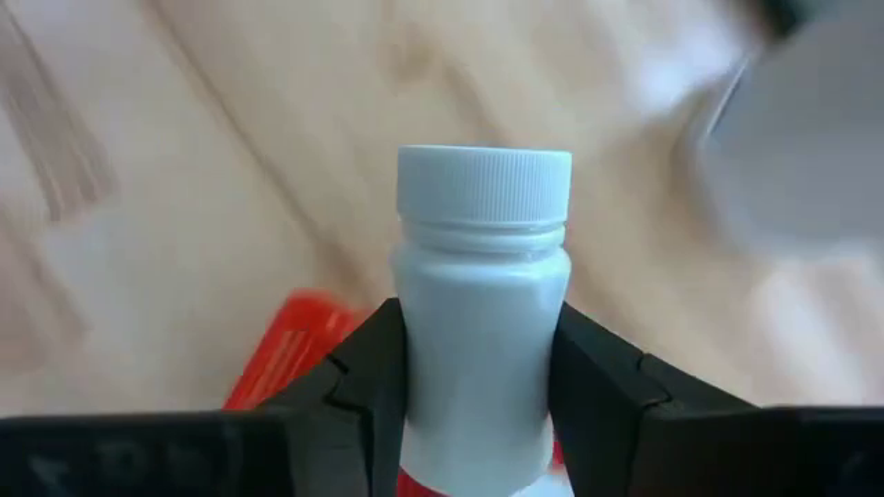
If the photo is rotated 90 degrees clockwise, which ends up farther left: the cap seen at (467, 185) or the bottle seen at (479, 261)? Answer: the bottle
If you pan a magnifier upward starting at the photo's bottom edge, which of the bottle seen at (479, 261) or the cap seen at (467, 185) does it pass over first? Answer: the bottle
